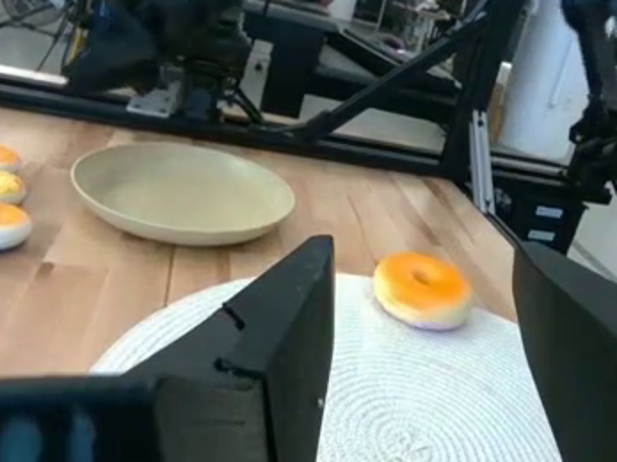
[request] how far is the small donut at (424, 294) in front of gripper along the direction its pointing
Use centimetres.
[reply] 26.3 cm from the fingertips.
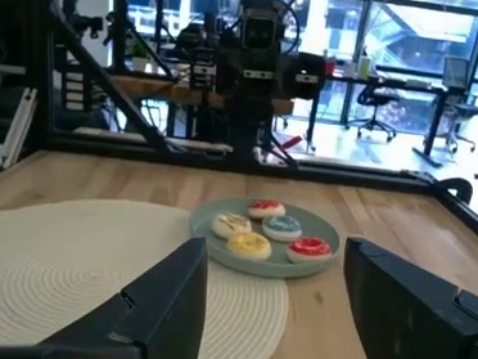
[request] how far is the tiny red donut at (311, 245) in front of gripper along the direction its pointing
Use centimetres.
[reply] 32.7 cm from the fingertips.
